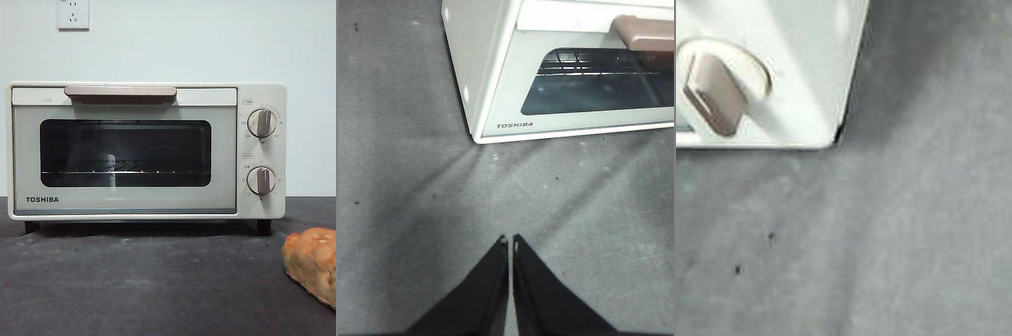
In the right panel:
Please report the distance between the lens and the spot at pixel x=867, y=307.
The z-distance from the camera to the spot at pixel x=867, y=307 is 32.4 cm.

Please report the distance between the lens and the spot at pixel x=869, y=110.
The z-distance from the camera to the spot at pixel x=869, y=110 is 38.1 cm.

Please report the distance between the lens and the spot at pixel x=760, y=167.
The z-distance from the camera to the spot at pixel x=760, y=167 is 38.1 cm.

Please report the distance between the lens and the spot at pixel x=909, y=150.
The z-distance from the camera to the spot at pixel x=909, y=150 is 36.3 cm.

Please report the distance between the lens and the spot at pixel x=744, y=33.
The z-distance from the camera to the spot at pixel x=744, y=33 is 28.4 cm.

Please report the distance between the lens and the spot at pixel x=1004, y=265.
The z-distance from the camera to the spot at pixel x=1004, y=265 is 31.8 cm.

